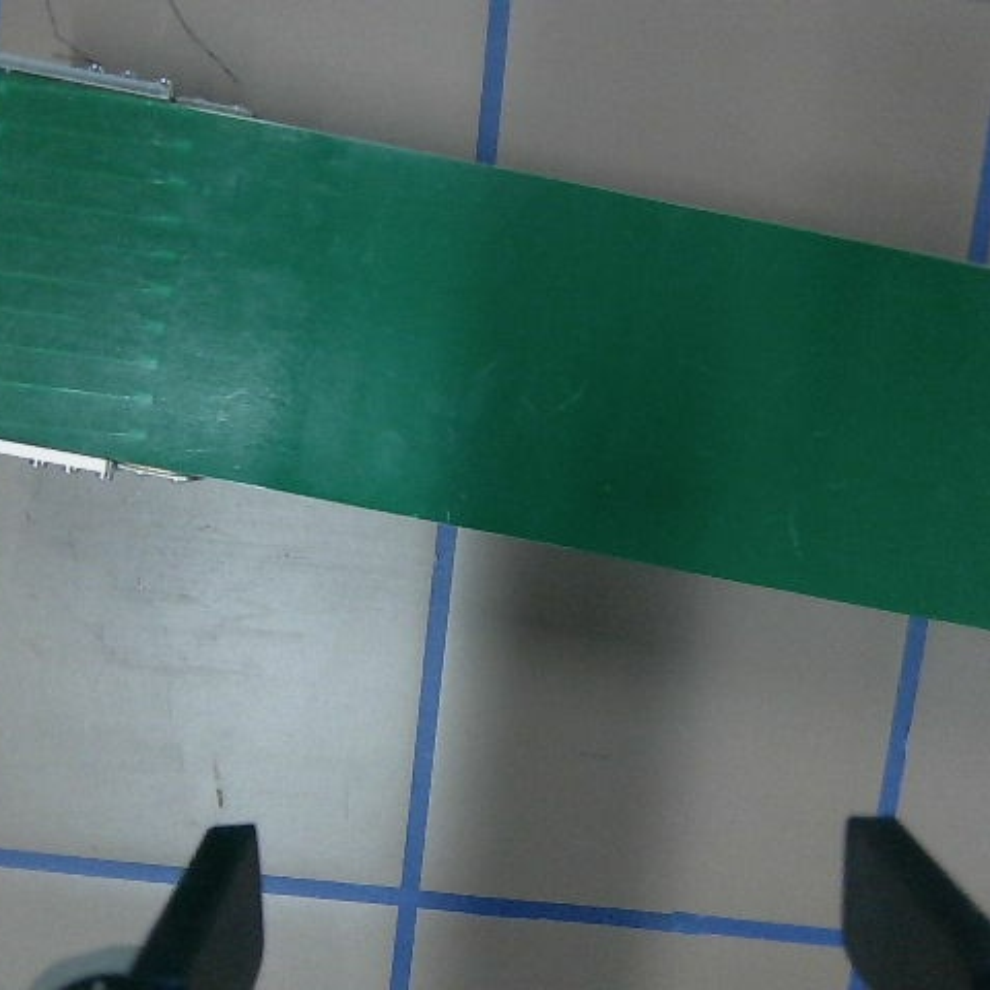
(1) Left or right of the claw is the green conveyor belt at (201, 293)?
Solution: left
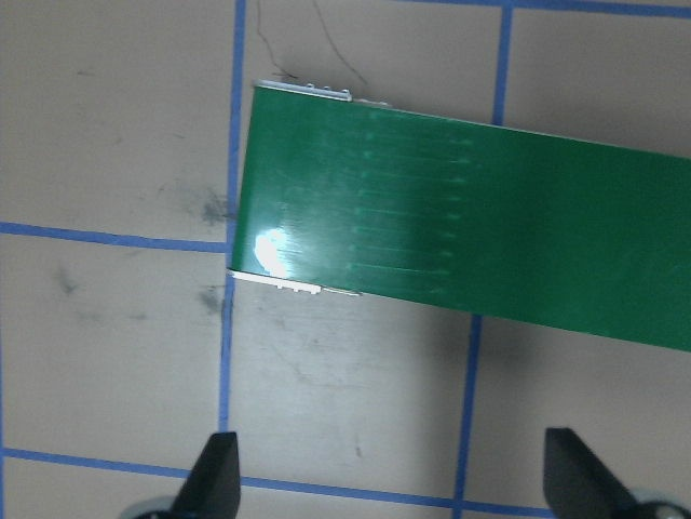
(2) Left or right of the claw is the green conveyor belt?
Solution: right
